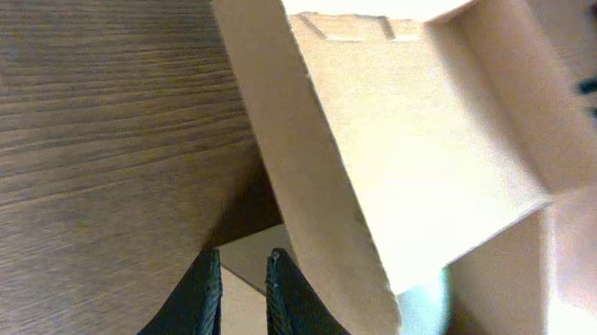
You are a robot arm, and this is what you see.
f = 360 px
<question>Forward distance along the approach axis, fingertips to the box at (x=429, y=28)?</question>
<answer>16.0 centimetres</answer>
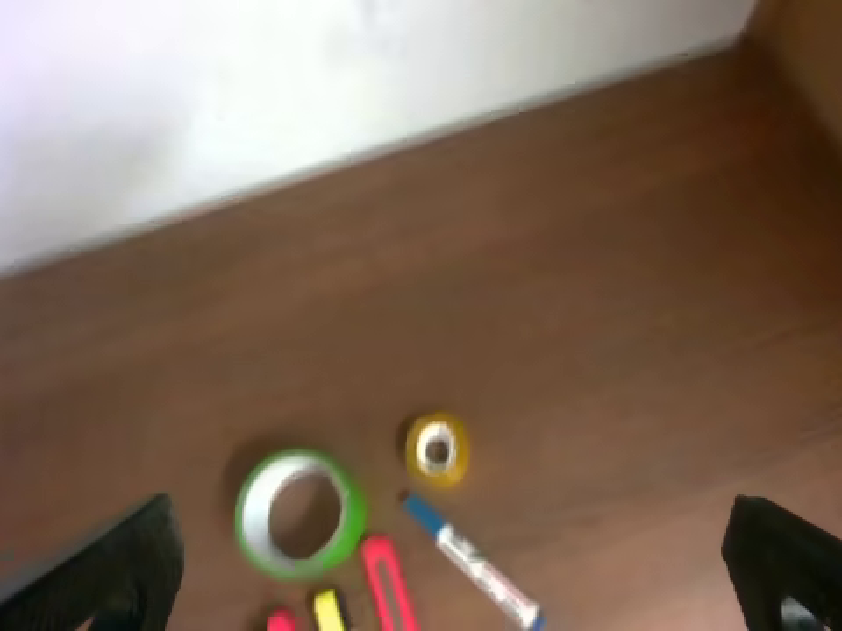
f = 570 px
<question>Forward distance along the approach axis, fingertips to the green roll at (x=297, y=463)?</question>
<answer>28.7 centimetres</answer>
